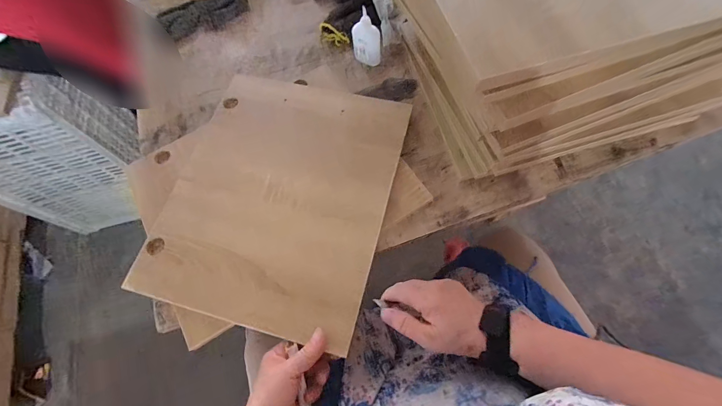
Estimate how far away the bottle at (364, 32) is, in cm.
52.3
